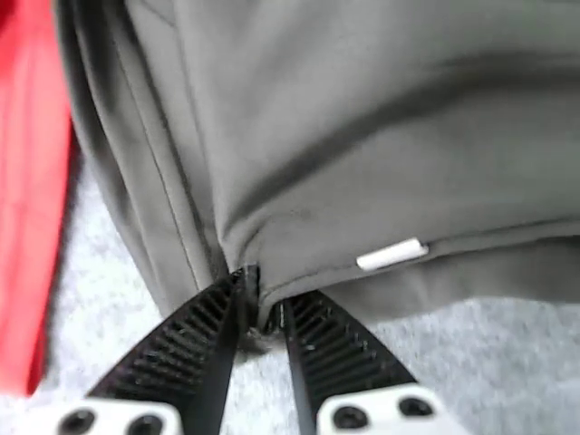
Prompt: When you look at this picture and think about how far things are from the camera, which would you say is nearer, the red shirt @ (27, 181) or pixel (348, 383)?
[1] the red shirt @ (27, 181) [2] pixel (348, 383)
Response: 2

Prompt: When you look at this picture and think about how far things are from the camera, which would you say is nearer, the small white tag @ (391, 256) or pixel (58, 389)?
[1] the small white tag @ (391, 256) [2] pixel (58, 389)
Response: 1

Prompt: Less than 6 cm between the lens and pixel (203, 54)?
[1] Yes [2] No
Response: 2

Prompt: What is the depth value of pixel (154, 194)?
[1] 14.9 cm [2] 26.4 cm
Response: 1

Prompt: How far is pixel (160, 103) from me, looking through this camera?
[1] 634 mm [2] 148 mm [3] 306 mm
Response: 2

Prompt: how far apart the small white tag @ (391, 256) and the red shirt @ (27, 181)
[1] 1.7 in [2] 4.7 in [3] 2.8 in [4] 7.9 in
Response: 2

